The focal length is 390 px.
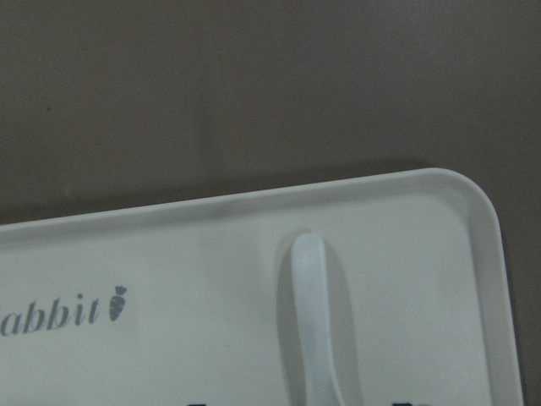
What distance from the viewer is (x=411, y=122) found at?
0.21m

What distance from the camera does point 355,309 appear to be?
0.20m

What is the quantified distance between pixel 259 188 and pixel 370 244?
66 mm

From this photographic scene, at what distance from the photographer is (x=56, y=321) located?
0.635 ft

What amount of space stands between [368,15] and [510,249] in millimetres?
149

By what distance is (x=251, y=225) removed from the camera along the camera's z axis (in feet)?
0.66

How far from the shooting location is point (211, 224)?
0.20m

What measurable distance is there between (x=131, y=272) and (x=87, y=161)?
0.06 m

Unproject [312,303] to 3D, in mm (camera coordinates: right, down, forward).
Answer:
(21, 50, 202)

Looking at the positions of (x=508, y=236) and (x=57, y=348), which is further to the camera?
(x=508, y=236)

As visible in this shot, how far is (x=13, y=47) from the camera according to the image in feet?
0.65

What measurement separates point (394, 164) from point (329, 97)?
0.05 m

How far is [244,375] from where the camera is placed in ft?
0.66

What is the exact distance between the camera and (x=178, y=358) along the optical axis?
0.20 m

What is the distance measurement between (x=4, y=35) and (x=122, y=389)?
0.19 meters

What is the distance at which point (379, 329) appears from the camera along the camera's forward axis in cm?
20.5

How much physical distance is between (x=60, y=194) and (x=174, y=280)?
0.234 ft

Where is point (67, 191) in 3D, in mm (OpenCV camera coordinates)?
(-102, -7, 197)

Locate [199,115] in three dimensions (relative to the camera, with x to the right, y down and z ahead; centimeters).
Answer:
(-3.7, -4.6, 20.3)
